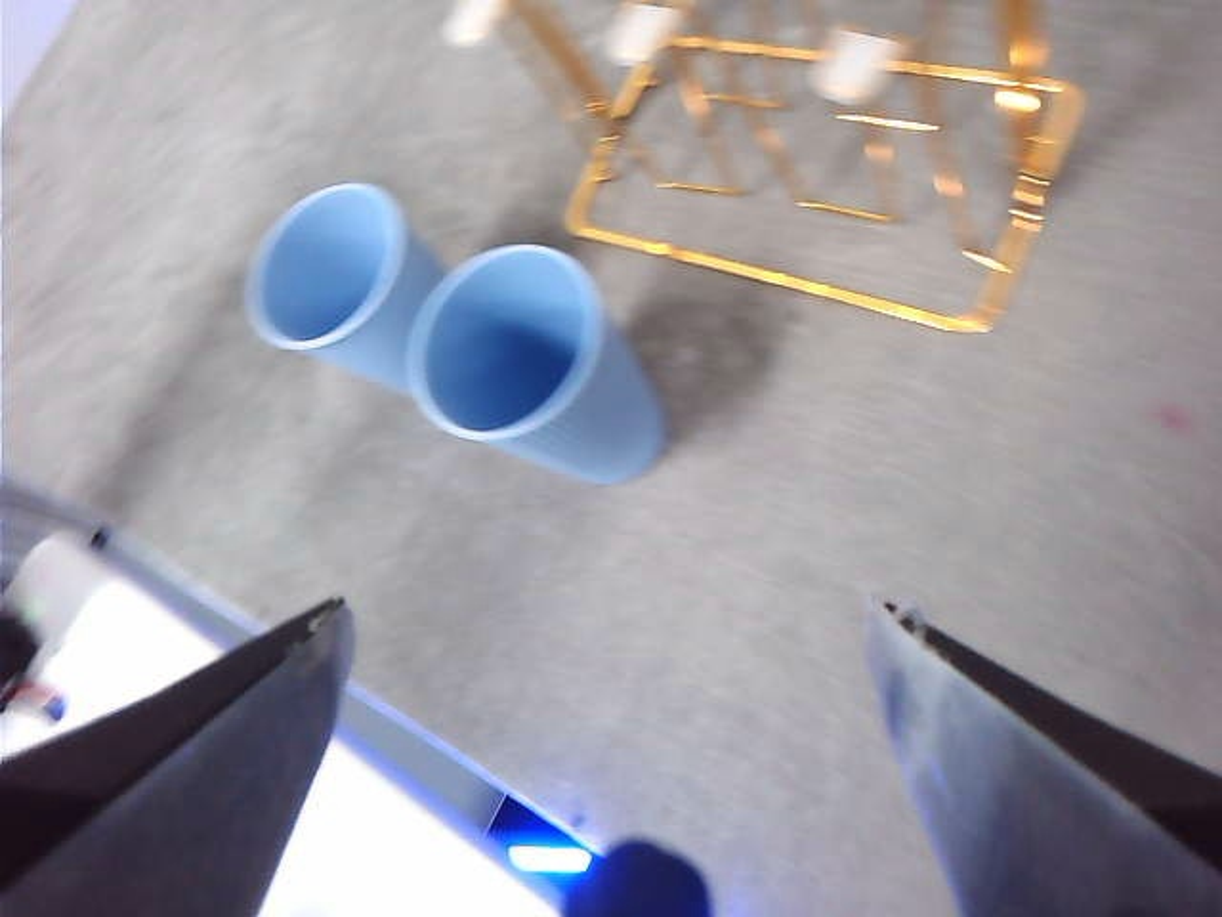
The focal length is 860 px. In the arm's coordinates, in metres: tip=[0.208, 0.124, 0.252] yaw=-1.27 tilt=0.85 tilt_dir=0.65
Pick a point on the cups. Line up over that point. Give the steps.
Cups: pixel (323, 270)
Spot straight below the gripper: (845, 755)
Offset right in the image ≈ -0.224 m
Offset up in the image ≈ 0.227 m
Image right, in the arm's axes = (cos(yaw), sin(yaw)) = (cos(-1.27), sin(-1.27)) = (0.296, -0.955)
Image up, in the arm's axes = (-sin(yaw), cos(yaw)) = (0.955, 0.296)
Move = offset right * image right + offset up * image up = -0.224 * (0.296, -0.955) + 0.227 * (0.955, 0.296) = (0.150, 0.281) m
New position = tip + move = (0.208, 0.124) + (0.150, 0.281) = (0.358, 0.405) m
Length of the move = sqrt(0.150^2 + 0.281^2) = 0.319 m
Lined up to begin with (within 0.02 m)? 0.319 >= 0.02, so no
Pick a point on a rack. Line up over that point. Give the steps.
Rack: pixel (802, 285)
Spot straight below the gripper: (845, 755)
Offset right in the image ≈ 0.001 m
Offset up in the image ≈ 0.210 m
Image right, in the arm's axes = (cos(yaw), sin(yaw)) = (cos(-1.27), sin(-1.27)) = (0.296, -0.955)
Image up, in the arm's axes = (-sin(yaw), cos(yaw)) = (0.955, 0.296)
Move = offset right * image right + offset up * image up = 0.001 * (0.296, -0.955) + 0.210 * (0.955, 0.296) = (0.201, 0.061) m
New position = tip + move = (0.208, 0.124) + (0.201, 0.061) = (0.409, 0.185) m
Length of the move = sqrt(0.201^2 + 0.061^2) = 0.210 m
Lined up to begin with (within 0.02 m)? 0.210 >= 0.02, so no
